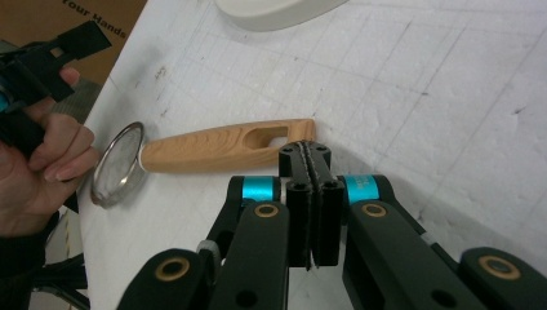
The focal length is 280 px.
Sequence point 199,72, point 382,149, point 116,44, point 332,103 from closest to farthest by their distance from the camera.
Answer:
point 382,149 → point 332,103 → point 199,72 → point 116,44

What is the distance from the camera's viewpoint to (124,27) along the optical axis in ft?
5.072

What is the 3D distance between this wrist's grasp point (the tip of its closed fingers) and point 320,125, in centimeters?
2.1

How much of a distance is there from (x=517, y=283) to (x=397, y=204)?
3.1 cm

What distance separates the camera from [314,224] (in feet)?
0.242

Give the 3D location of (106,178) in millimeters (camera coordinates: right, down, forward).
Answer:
(-145, 21, 242)

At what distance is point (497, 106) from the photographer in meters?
0.077

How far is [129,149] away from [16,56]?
0.424 ft

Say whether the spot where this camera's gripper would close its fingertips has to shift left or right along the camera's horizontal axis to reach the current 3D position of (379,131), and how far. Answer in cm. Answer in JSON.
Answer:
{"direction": "right", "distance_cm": 2.8}

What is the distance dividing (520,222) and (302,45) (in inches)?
4.36

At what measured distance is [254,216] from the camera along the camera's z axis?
0.211 ft

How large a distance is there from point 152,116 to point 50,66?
99 millimetres

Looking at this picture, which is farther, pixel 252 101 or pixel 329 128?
pixel 252 101

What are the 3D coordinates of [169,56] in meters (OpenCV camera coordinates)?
(-0.095, -0.090, 0.257)

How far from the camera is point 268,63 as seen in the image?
15.3 cm

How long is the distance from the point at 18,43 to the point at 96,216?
65.46 inches

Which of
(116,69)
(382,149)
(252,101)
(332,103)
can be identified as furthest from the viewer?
(116,69)

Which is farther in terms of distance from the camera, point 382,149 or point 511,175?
point 382,149

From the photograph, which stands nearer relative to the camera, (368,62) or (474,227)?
(474,227)

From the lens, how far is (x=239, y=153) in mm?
114

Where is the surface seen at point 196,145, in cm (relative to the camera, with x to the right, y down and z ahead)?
(-3.8, -0.5, 14.0)

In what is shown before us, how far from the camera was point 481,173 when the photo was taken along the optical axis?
0.245 ft

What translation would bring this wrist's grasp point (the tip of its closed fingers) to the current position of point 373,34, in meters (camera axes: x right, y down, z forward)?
(0.032, -0.055, 0.001)

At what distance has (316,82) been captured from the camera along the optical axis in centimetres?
12.5

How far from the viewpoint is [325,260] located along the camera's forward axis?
7.4 centimetres

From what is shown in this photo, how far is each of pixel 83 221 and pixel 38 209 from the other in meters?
0.045

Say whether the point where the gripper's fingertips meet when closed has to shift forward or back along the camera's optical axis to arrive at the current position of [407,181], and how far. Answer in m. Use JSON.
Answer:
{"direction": "back", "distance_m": 0.026}
